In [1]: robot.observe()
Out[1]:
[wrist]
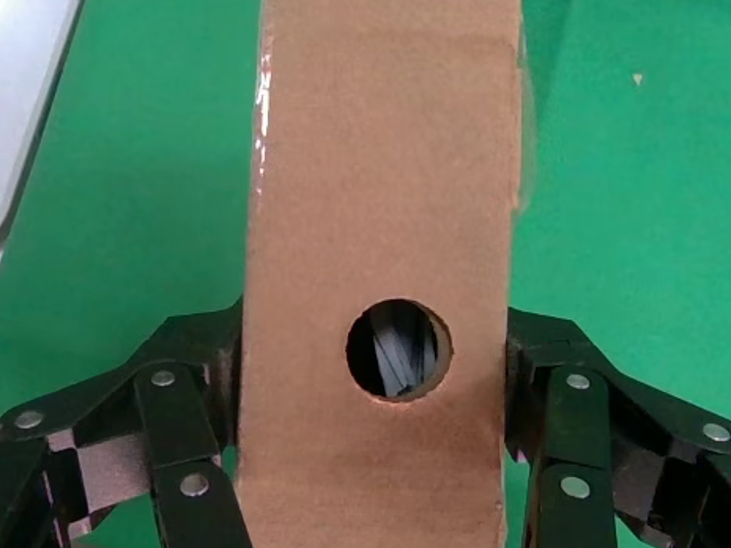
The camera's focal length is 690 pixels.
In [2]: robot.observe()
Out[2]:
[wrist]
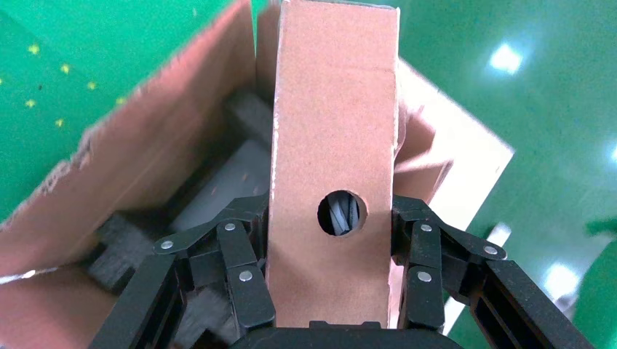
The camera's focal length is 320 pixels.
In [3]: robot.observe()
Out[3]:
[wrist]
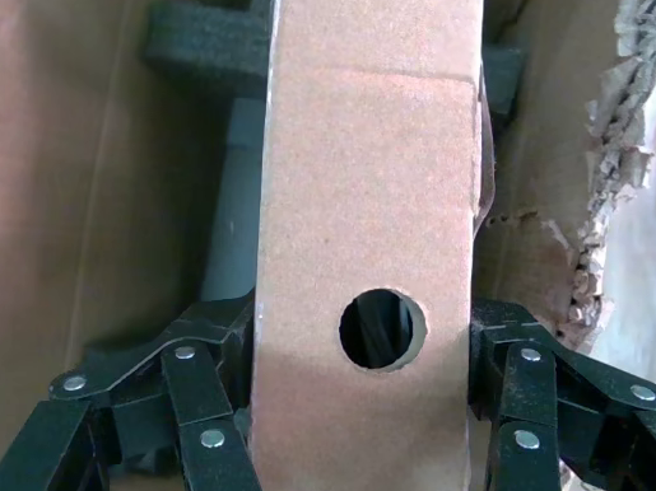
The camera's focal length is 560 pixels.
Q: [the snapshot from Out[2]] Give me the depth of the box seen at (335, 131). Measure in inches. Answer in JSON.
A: {"estimate_in": 5.1}
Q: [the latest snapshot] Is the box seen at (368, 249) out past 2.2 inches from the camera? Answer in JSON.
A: {"estimate": true}
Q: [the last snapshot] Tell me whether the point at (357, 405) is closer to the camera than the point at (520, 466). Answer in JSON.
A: {"estimate": false}
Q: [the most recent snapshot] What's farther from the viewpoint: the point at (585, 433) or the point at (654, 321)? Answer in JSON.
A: {"estimate": "point at (654, 321)"}
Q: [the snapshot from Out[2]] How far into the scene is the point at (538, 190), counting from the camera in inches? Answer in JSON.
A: {"estimate_in": 23.9}
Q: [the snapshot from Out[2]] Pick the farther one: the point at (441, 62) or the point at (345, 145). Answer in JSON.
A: {"estimate": "point at (441, 62)"}
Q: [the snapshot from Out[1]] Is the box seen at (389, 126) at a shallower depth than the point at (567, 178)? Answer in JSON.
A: {"estimate": true}
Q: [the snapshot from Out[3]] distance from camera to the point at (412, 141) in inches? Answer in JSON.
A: {"estimate_in": 5.2}
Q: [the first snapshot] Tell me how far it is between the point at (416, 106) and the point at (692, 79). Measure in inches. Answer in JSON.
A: {"estimate_in": 11.8}
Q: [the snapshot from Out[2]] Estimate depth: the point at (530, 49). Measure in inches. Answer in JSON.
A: {"estimate_in": 24.4}
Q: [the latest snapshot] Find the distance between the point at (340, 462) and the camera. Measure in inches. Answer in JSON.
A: {"estimate_in": 5.0}
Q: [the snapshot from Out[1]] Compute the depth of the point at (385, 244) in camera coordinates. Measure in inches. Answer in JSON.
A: {"estimate_in": 5.2}
